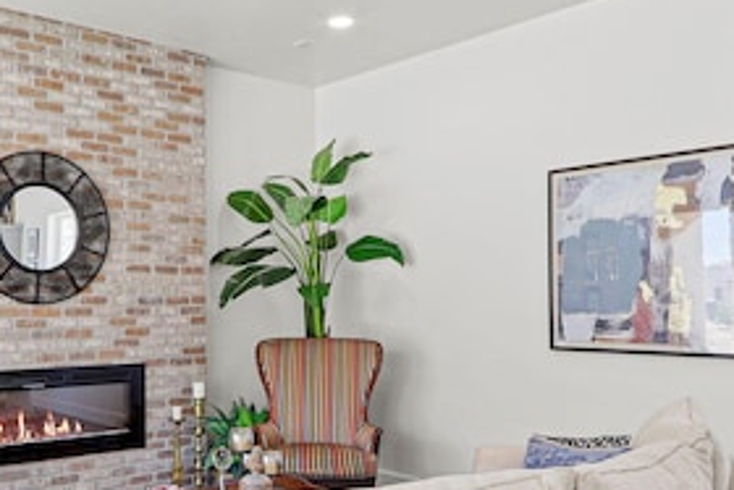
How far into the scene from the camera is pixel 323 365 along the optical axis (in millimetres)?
4747

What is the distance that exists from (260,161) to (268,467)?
285cm

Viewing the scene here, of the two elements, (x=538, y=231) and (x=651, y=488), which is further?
(x=538, y=231)

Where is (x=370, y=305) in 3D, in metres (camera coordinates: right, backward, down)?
(0.01, -5.53, 0.40)

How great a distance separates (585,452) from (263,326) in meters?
3.27

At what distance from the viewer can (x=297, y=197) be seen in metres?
5.15

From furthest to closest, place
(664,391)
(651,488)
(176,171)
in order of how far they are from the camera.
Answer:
(176,171) > (664,391) > (651,488)

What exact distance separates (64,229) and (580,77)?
283 cm

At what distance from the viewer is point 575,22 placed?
457cm

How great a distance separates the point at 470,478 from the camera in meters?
1.60

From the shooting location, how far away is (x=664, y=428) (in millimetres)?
2330

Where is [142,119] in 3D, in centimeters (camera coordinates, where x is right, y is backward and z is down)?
(-132, -478, -73)

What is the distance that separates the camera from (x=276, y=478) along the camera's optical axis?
3.49m

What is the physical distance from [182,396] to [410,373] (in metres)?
1.42

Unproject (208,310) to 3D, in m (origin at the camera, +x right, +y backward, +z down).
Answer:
(-1.01, -5.16, 0.42)

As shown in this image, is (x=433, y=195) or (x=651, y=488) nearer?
(x=651, y=488)

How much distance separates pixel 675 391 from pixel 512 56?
1.98 metres

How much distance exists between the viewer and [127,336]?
181 inches

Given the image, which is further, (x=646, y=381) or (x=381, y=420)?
(x=381, y=420)

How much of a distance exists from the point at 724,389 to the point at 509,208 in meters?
1.45

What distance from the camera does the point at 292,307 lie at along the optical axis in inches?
224

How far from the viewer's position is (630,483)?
1.72 metres

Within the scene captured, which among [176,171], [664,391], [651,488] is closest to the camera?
[651,488]
